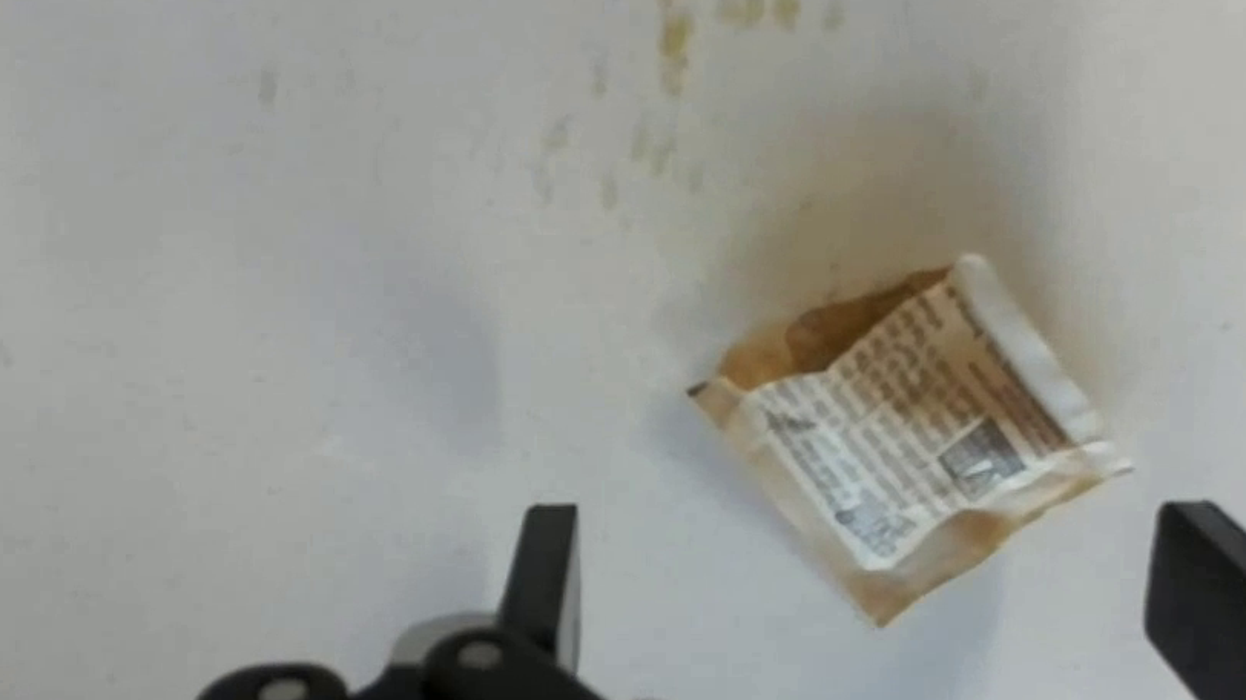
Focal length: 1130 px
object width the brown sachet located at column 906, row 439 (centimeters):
4.8
